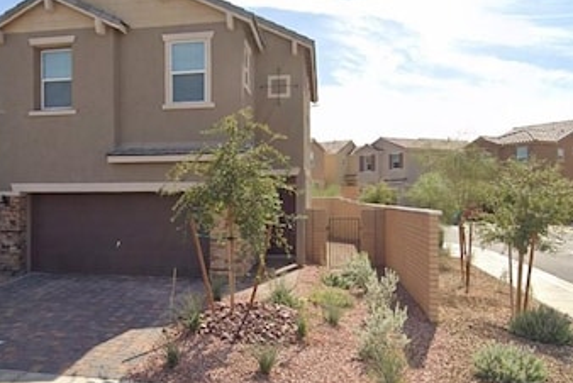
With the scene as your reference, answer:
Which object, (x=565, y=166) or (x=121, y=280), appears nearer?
(x=121, y=280)

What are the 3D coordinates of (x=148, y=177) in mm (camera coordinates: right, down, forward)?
(-3323, -342, 12151)

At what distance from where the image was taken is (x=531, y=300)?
1095cm

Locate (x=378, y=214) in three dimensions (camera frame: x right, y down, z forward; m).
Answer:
(2.56, 0.67, 15.09)

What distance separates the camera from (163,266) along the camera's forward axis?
1248cm

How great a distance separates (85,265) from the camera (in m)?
12.6

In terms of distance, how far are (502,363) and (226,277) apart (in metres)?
6.71

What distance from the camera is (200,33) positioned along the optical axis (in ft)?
40.4

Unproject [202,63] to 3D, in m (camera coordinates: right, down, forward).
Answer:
(-2.03, -3.03, 12.39)

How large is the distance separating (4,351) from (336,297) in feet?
18.6

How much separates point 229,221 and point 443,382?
368 cm

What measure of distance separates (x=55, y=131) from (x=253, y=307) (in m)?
7.37

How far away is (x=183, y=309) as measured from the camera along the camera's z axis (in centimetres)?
829

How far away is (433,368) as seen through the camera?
6.70 meters

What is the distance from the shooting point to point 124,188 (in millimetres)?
12202

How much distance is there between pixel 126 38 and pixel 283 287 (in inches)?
292

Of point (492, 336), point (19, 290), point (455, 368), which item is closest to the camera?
point (455, 368)

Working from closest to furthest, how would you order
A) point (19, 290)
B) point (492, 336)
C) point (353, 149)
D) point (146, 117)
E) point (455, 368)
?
point (455, 368) → point (492, 336) → point (19, 290) → point (146, 117) → point (353, 149)

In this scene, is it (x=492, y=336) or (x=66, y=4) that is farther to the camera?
(x=66, y=4)

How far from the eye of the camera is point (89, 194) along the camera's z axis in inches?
498

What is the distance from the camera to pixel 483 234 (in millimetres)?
9818

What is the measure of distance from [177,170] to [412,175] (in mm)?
44082

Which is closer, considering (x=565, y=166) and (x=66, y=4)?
(x=66, y=4)
